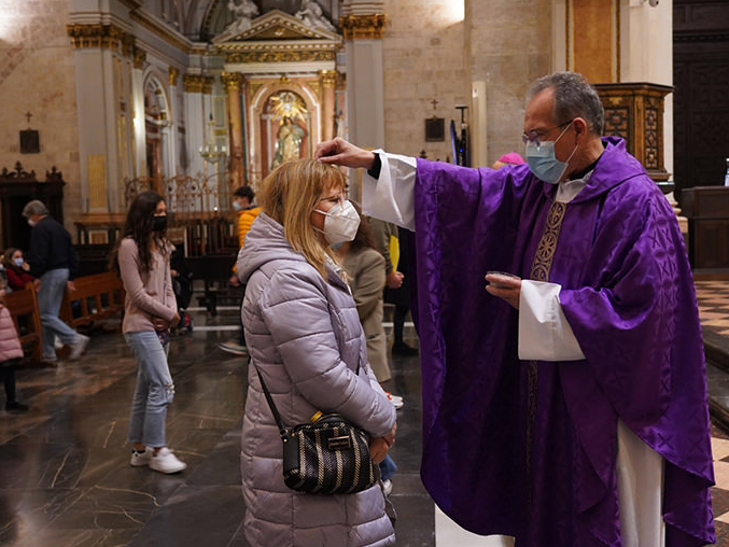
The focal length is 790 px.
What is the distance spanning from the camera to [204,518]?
3924mm

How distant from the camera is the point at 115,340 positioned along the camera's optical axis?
386 inches

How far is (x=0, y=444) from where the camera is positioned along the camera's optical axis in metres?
5.44

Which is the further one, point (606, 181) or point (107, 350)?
point (107, 350)

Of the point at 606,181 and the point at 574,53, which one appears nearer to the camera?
the point at 606,181

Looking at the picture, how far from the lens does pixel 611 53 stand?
907 cm

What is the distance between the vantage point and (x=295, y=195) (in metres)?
2.30

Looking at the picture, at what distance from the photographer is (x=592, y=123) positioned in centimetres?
233

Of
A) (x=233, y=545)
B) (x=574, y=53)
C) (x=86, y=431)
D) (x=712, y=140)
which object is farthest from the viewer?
(x=712, y=140)

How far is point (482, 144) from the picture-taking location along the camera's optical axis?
30.4 feet

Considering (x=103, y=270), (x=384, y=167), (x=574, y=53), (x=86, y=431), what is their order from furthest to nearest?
(x=103, y=270)
(x=574, y=53)
(x=86, y=431)
(x=384, y=167)

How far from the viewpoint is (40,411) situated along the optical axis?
6.29 meters

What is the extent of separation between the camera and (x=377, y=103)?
16.0 metres

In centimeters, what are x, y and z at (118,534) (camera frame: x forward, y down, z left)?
(387, 128, 120)

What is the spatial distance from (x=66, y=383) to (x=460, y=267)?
5.76 m

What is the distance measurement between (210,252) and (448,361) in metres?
12.1

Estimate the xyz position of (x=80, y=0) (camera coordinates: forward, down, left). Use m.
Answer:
(17.08, -5.93, 6.17)

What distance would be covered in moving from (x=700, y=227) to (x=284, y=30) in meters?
16.3

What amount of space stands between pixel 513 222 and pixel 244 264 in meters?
0.92

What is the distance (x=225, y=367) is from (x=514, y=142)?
425cm

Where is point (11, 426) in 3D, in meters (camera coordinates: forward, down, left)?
(5.86, 1.14, 2.63)

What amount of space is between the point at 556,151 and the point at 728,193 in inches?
396
